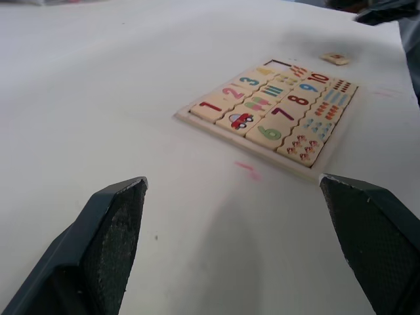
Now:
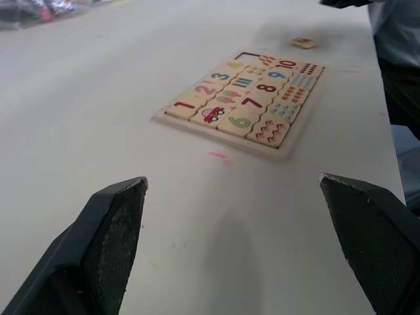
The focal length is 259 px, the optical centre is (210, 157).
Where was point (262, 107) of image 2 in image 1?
[294, 120]
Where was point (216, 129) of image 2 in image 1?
[243, 137]
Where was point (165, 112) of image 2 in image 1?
[188, 111]
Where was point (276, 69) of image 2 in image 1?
[308, 82]
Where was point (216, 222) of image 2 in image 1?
[241, 244]
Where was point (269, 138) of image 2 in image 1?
[302, 155]
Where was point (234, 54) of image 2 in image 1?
[263, 60]
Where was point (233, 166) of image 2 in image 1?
[261, 181]
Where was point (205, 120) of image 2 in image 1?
[232, 126]
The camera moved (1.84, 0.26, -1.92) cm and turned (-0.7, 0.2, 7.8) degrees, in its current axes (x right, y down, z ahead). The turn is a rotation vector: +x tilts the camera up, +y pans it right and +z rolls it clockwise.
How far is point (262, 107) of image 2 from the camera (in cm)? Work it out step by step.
In image 1: (294, 120)
Lens distortion: small
Without the rotation = (294, 120) rotated by (0.7, -0.2, -7.8) degrees = (287, 106)
Disparity in x = 287 - 262 = 25 px
Pixels from centre = 287 - 210 = 77 px
Depth = (focal length * move right - pixels from centre * move ahead) / disparity = (259 * 1.84 - 77 * (-1.92)) / 25 = (476.56 - (-147.84)) / 25 = 624.4 / 25 = 25.0 cm
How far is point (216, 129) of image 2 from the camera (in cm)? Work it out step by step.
In image 1: (243, 137)
Lens distortion: small
Without the rotation = (243, 137) rotated by (0.7, -0.2, -7.8) degrees = (239, 130)
Disparity in x = 239 - 216 = 23 px
Pixels from centre = 239 - 210 = 29 px
Depth = (focal length * move right - pixels from centre * move ahead) / disparity = (259 * 1.84 - 29 * (-1.92)) / 23 = (476.56 - (-55.68)) / 23 = 532.24 / 23 = 23.1 cm
